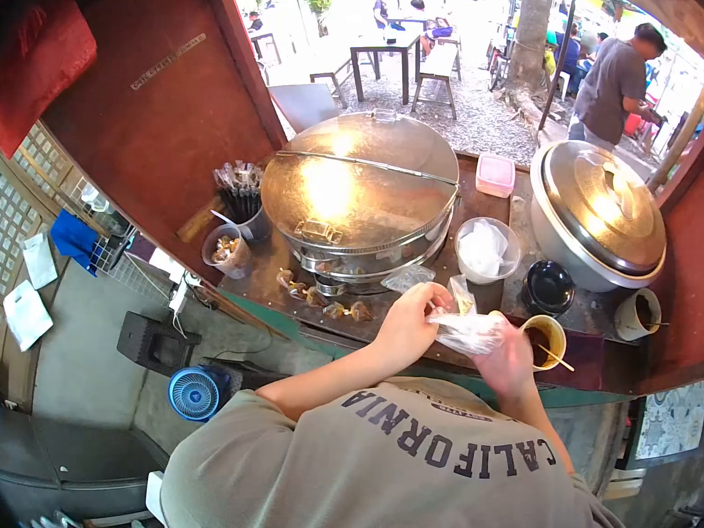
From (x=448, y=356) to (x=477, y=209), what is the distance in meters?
0.398

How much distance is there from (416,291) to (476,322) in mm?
97

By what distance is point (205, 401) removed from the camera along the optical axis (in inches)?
34.76

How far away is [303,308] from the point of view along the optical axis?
25.16 inches

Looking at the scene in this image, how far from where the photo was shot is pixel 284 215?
0.508m

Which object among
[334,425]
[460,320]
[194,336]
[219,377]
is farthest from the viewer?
[194,336]

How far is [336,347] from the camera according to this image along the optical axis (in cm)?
62.7

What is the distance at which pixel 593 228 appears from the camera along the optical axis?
15.55 inches

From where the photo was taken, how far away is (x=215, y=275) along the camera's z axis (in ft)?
2.212

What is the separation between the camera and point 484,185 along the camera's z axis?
2.214 ft

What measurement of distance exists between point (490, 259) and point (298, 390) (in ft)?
1.564

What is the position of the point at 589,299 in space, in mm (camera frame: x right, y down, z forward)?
(580, 82, 504)

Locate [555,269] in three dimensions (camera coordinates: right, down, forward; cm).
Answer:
(43.6, 0.7, 49.2)

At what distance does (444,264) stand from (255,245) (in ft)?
1.668

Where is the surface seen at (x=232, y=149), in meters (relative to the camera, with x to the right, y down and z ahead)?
(-0.323, -0.308, 0.664)

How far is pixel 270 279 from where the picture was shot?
681 mm

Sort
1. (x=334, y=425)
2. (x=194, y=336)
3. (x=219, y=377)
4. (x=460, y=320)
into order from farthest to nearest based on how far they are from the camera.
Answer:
(x=194, y=336)
(x=219, y=377)
(x=460, y=320)
(x=334, y=425)

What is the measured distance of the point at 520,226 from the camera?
624 millimetres

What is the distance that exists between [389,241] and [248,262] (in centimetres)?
41.4

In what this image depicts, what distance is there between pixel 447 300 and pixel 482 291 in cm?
27.0

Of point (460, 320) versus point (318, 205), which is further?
point (318, 205)

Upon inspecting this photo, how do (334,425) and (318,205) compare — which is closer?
(334,425)
